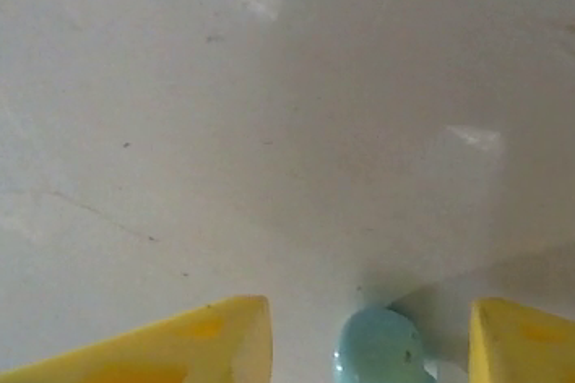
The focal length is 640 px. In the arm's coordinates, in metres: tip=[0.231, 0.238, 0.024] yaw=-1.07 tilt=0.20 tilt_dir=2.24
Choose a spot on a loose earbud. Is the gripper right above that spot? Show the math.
Loose earbud: at (384, 370)
Going straight down, the gripper lands at: (383, 273)
Gap right in the image ~ 0.003 m
Gap up in the image ~ -0.012 m
Image right, in the arm's axes = (cos(yaw), sin(yaw)) = (cos(-1.07), sin(-1.07)) = (0.480, -0.877)
Image up, in the arm's axes = (-sin(yaw), cos(yaw)) = (0.877, 0.480)
Move = gap right * image right + gap up * image up = 0.003 * (0.480, -0.877) + (-0.012) * (0.877, 0.480) = (-0.009, -0.008) m
Target = tip + move = (0.231, 0.238) + (-0.009, -0.008) = (0.222, 0.230) m
Length of the move = sqrt((-0.009)**2 + (-0.008)**2) = 0.012 m
Lined up (within 0.02 m)? 0.012 < 0.02, so yes
